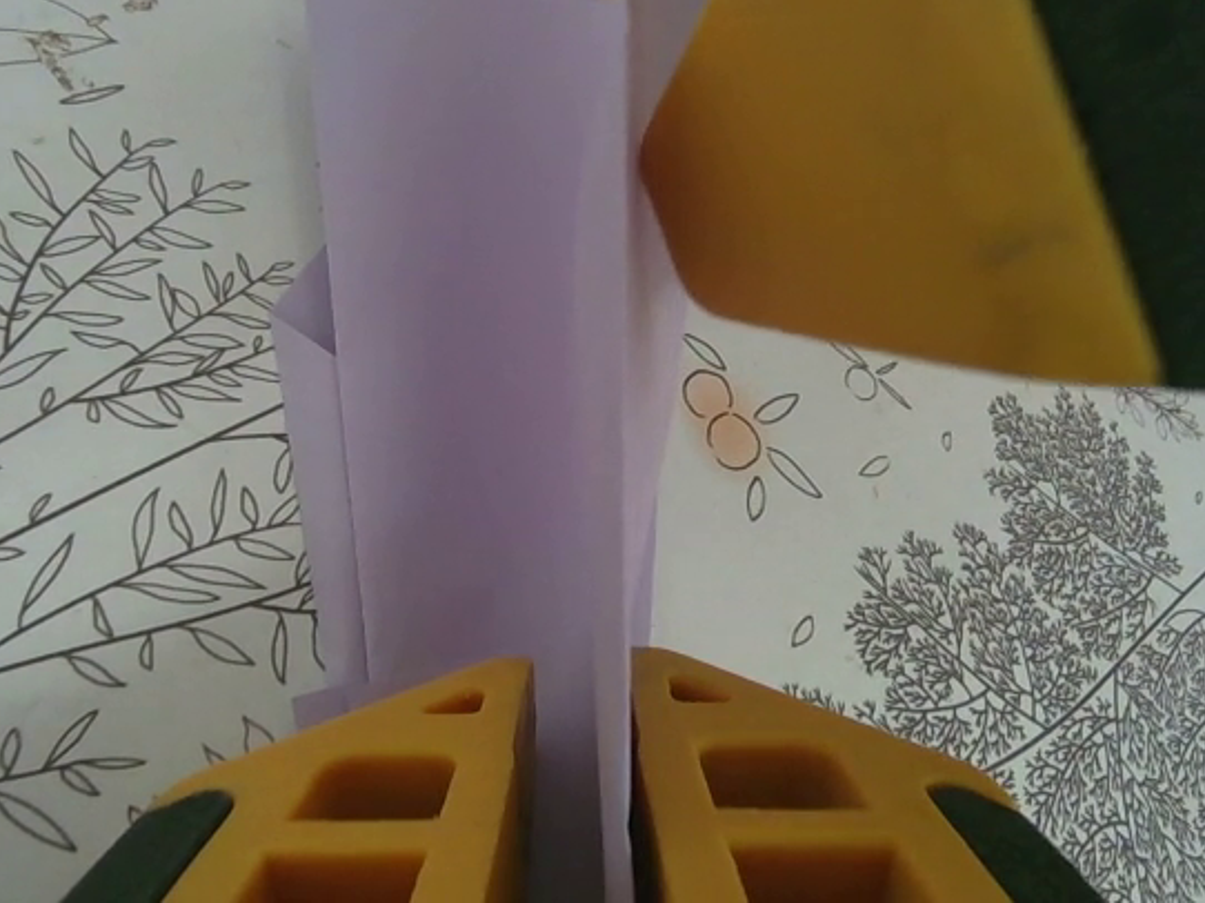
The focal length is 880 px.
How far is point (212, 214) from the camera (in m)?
0.110
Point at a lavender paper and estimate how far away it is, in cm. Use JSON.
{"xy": [476, 479], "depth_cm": 10.7}
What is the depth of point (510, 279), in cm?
12.2
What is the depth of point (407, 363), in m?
0.112
